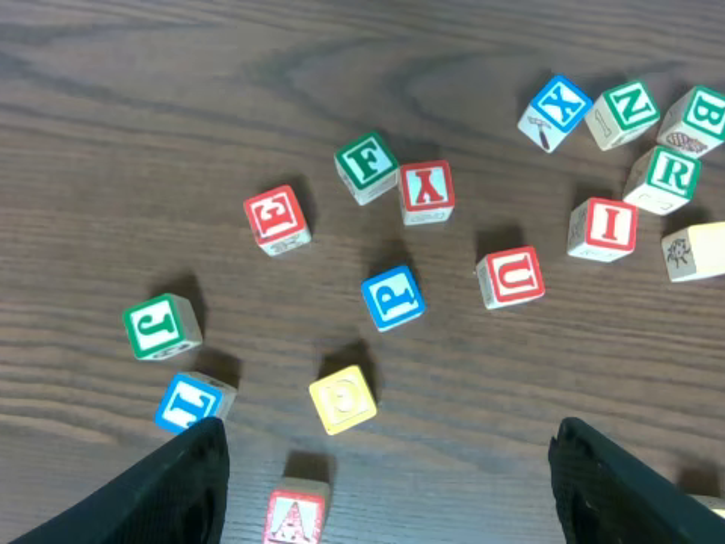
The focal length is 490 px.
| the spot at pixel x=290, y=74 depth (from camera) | 34.4 centimeters |
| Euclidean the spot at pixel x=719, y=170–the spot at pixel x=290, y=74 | 30.3 centimeters |
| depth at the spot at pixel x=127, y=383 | 31.0 centimeters |
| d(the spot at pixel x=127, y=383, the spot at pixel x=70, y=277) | 7.9 centimeters |
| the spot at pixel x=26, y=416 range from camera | 30.8 centimeters |
